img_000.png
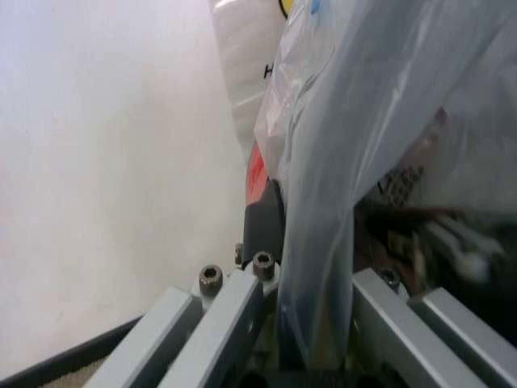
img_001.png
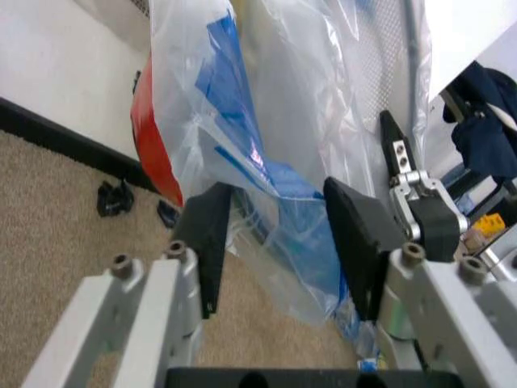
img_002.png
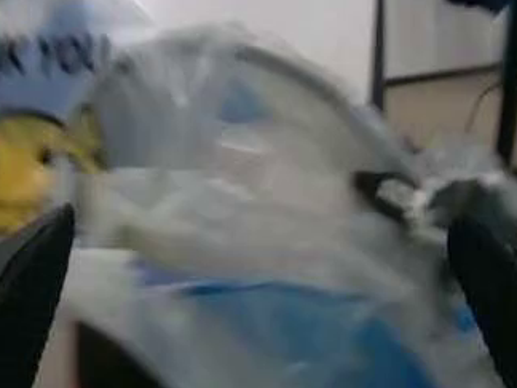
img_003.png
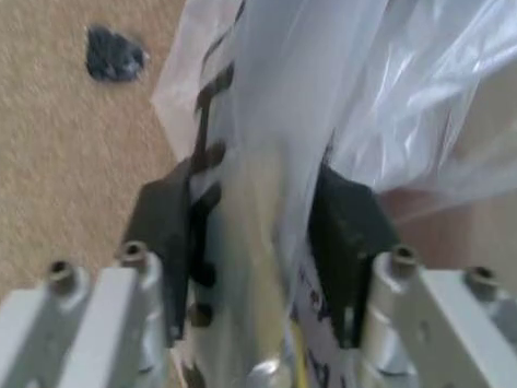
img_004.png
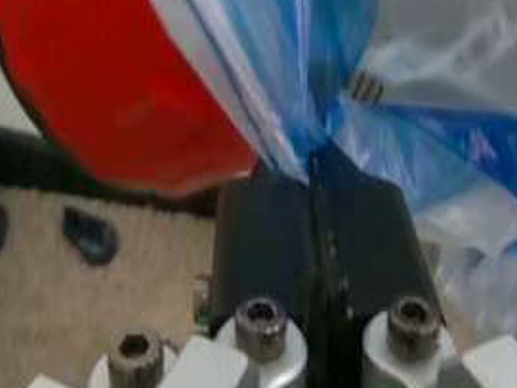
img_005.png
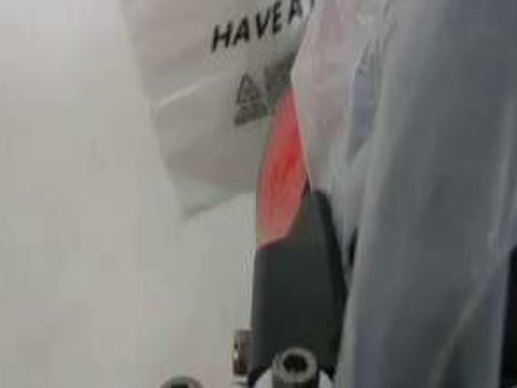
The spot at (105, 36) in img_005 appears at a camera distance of 44 cm.
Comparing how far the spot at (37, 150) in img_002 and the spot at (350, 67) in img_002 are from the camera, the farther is the spot at (350, 67) in img_002.
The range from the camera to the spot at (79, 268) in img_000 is 49 cm.
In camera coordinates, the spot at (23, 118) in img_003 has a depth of 34 cm.
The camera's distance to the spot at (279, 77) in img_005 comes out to 48 cm.
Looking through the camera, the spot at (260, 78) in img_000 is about 40 cm away.
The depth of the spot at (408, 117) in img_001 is 25 cm.
